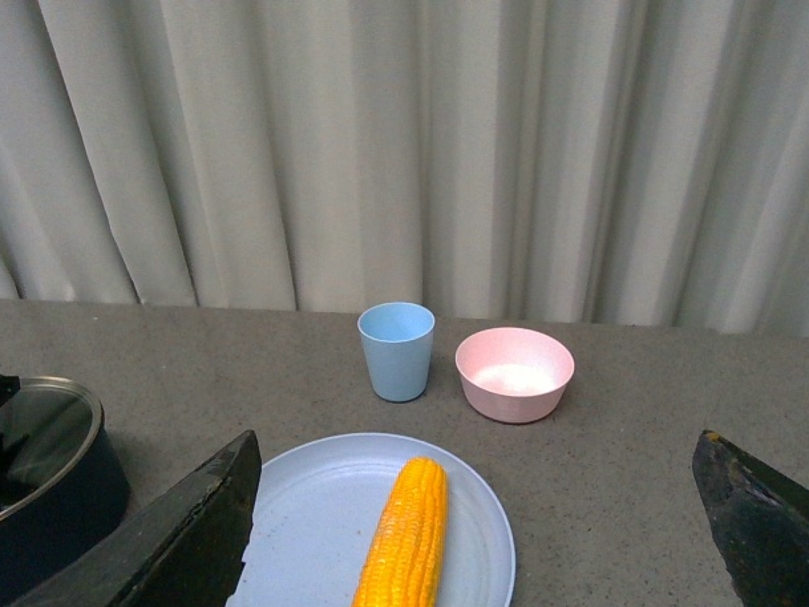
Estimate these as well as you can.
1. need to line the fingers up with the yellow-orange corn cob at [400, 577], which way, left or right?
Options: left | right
left
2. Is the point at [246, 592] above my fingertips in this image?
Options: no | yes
no
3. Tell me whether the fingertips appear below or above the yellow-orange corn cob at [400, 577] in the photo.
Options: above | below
above
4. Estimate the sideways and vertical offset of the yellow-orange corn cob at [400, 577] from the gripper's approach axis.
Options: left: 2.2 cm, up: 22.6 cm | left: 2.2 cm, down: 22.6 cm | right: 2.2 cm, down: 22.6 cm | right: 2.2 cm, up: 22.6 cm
left: 2.2 cm, down: 22.6 cm
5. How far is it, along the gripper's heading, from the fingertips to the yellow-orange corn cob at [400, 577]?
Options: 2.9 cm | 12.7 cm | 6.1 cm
12.7 cm
